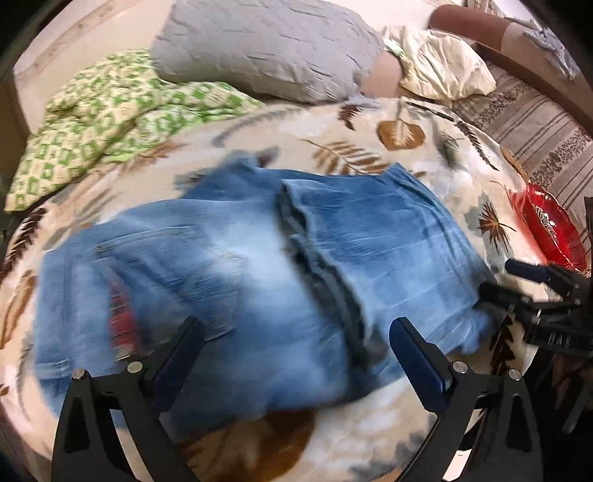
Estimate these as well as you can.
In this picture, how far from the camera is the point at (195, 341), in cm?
Roughly 9.2 cm
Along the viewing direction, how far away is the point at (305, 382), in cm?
Roughly 11.8 cm
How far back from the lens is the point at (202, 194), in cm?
Roughly 20.5 cm
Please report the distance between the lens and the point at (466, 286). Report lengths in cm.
Roughly 15.1 cm
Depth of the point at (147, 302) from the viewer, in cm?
Roughly 12.3 cm
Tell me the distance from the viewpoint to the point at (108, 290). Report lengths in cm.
Roughly 11.9 cm
